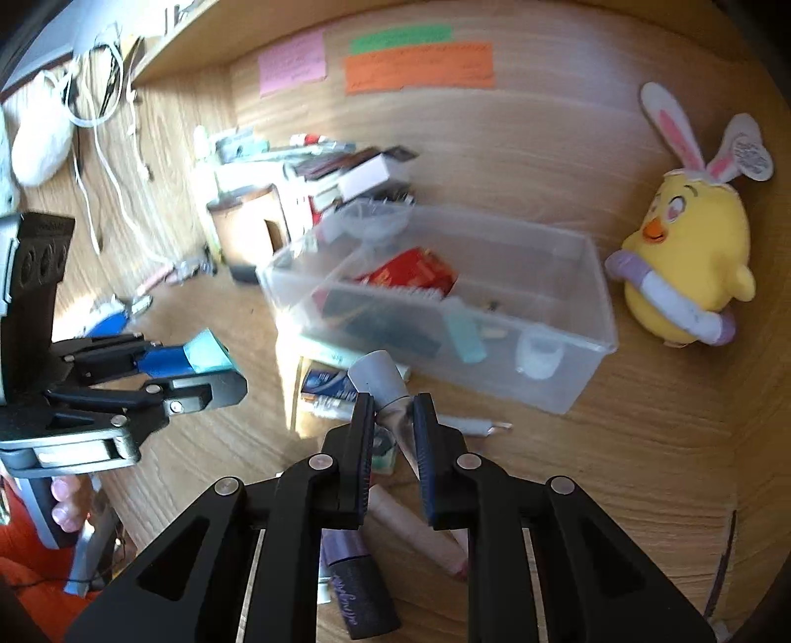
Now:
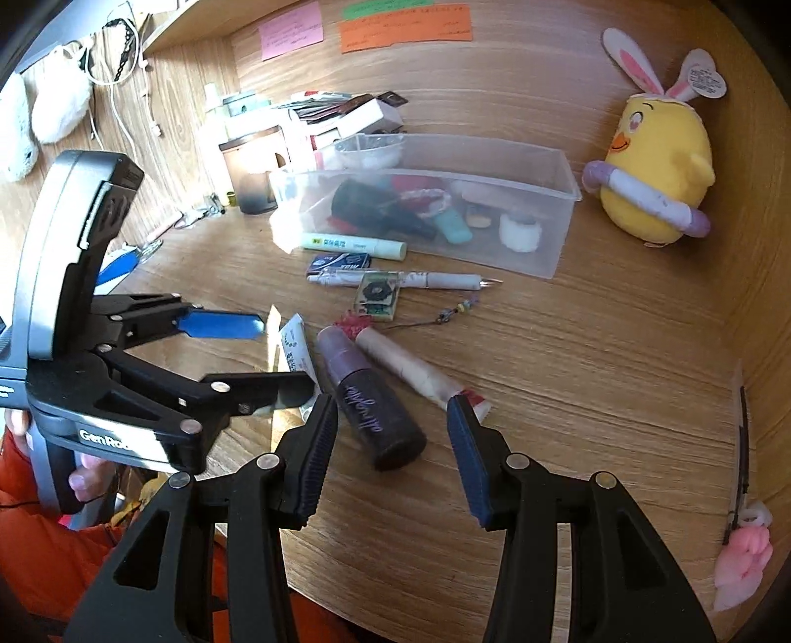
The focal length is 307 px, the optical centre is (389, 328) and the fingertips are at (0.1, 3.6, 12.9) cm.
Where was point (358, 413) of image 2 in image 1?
[341, 602]
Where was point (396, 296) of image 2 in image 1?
[397, 450]
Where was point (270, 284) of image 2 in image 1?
[261, 400]
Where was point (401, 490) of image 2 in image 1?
out of view
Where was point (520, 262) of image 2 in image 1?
[535, 391]
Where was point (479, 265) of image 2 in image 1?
[491, 398]
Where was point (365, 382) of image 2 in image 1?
[349, 574]
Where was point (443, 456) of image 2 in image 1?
[431, 619]
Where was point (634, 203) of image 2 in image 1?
[663, 314]
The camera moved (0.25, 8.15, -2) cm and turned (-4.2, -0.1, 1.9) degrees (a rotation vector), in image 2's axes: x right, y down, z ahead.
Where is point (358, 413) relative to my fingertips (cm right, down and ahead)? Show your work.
Match in image 1: (341, 602)
Lens distortion: too large to triangulate
Depth by eye ≈ 12.9 cm
Right of the camera = (x − centre x) × depth / focal length = (358 − 389) × 12.9 / 307 = -1.3 cm
Down from the camera = (y − centre y) × depth / focal length = (413 − 328) × 12.9 / 307 = 3.6 cm
Offset = (right, down, depth) − fingertips = (-1.3, 3.6, 12.9) − (0.1, 3.6, 12.9) = (-1.4, 0.0, 0.0) cm
Would the fingertips close on that exact spot? yes
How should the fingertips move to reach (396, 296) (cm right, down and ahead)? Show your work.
Match in image 1: (397, 450)
Lens distortion: small
With the camera's turn undone = (397, 450) rotated by (4.2, 0.1, -1.9) degrees = (401, 424)
Parallax in y = 424 − 296 = 128 px
Pixels from centre = 424 − 328 = 96 px
Depth = (focal length × move down − pixels from centre × move ahead) / parallax = (307 × 8.15 − 96 × (-2)) / 128 = (2502.05 − (-192)) / 128 = 2694.05 / 128 = 21.0 cm
Right of the camera = (x − centre x) × depth / focal length = (396 − 389) × 21.0 / 307 = 0.5 cm
Down from the camera = (y − centre y) × depth / focal length = (296 − 328) × 21.0 / 307 = -2.2 cm
Offset = (right, down, depth) − fingertips = (0.5, -2.2, 21.0) − (0.1, 3.6, 12.9) = (0.4, -5.8, 8.1) cm
Would the fingertips close on that exact spot? no
